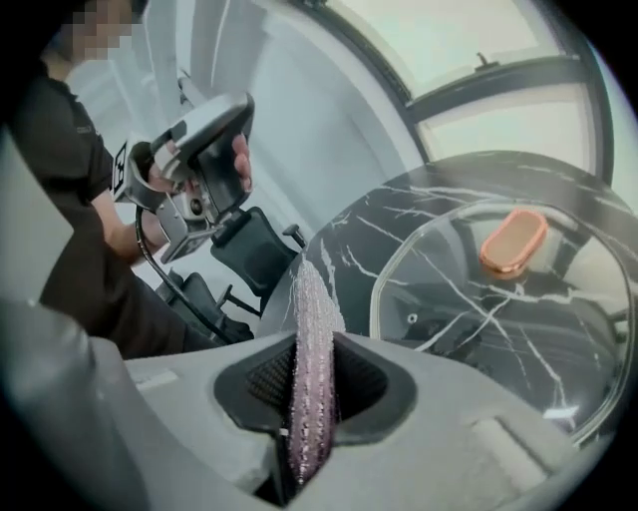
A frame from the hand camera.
Query: I'd like the distance from the camera to point <324, 249>. Reply in plain English.
Result: The camera is separated from point <324, 249> by 435 mm.
Query: In this picture, how far from the camera is point <410, 150>? Reply in plain English.
Result: Point <410, 150> appears at a camera distance of 516 mm.
Query: Please determine how far apart point <324, 249> and point <237, 149> are. Reply in plain English.
Result: Between point <324, 249> and point <237, 149>, the distance is 342 mm.
Query: Judge whether point <237, 149> lies more than 50 mm away from the camera. (yes/no)
Result: yes
Query: What's the as-the-crow-flies distance from point <432, 177> to point <310, 210>? Reply in plain English.
Result: The segment joining point <432, 177> and point <310, 210> has a length of 878 mm.
Query: Work out which of point <361, 358> and point <422, 301> is closer to the camera. Reply in plain English.
Result: Between point <361, 358> and point <422, 301>, the one more in the foreground is point <361, 358>.
Query: How far is it from point <361, 358> over to point <422, 301>? Reply in plain English.
Result: The estimated distance from point <422, 301> to point <361, 358> is 129 mm.
Query: Depth-wise, which is further back, point <432, 177> or point <310, 210>? Reply in plain English.
Result: Of point <432, 177> and point <310, 210>, the more distant from the viewpoint is point <310, 210>.
